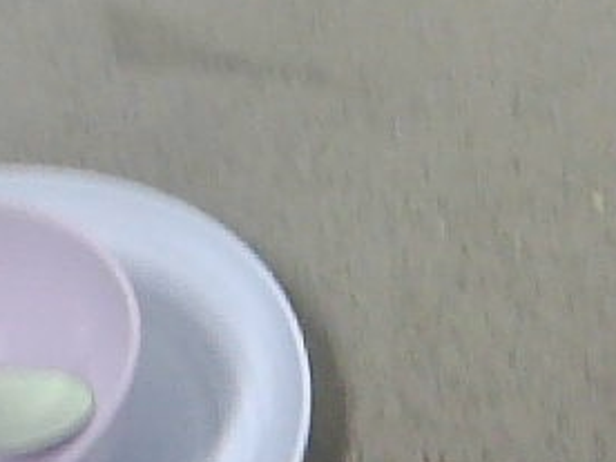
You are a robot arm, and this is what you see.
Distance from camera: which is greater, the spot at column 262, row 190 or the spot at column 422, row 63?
the spot at column 422, row 63
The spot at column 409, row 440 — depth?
38.1 centimeters
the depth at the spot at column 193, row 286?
41.6 centimeters
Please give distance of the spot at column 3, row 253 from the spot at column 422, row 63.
25.0 centimeters
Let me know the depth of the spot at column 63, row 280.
37.9 centimeters
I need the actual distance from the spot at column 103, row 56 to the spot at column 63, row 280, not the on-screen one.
21.1 centimeters
